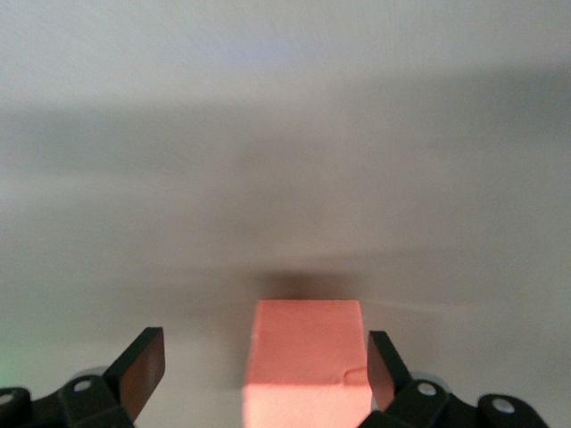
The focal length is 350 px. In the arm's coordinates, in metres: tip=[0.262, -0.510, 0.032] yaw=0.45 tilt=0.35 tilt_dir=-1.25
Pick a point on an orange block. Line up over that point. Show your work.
Orange block: at (305, 360)
Where the gripper would land: (274, 289)
Gap right in the image ~ 0.019 m
Gap up in the image ~ -0.009 m
Image right, in the arm's axes = (cos(yaw), sin(yaw)) = (cos(0.45), sin(0.45)) = (0.900, 0.435)
Image up, in the arm's axes = (-sin(yaw), cos(yaw)) = (-0.435, 0.900)
Move = gap right * image right + gap up * image up = 0.019 * (0.900, 0.435) + (-0.009) * (-0.435, 0.900) = (0.021, 0.000) m
Goal = tip + move = (0.262, -0.510) + (0.021, 0.000) = (0.283, -0.510) m
Length of the move = sqrt(0.021**2 + 0.000**2) = 0.021 m
Lined up before moving (within 0.02 m)? 0.021 >= 0.02, so no
